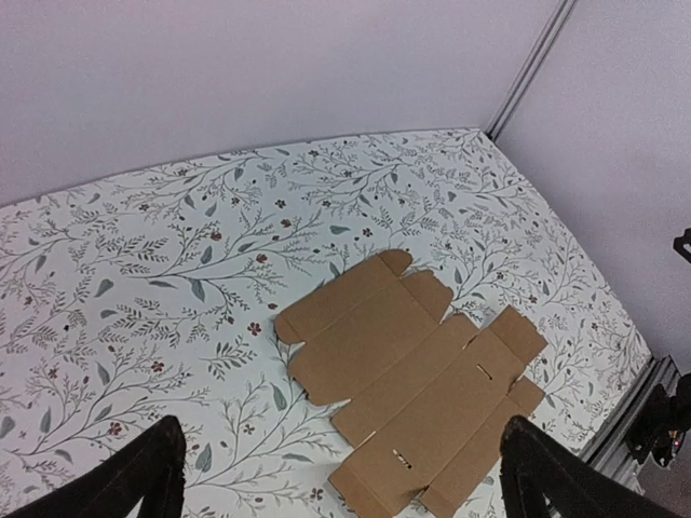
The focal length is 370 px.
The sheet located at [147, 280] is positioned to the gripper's left.
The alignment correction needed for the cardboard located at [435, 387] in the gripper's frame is 12 cm right and 26 cm down.
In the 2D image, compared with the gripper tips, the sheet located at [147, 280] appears higher.
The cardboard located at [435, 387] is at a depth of 45 cm.
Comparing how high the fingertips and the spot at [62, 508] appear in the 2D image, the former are higher.
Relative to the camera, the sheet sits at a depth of 44 cm.
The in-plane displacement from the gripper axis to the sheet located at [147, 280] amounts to 26 cm left and 13 cm down.
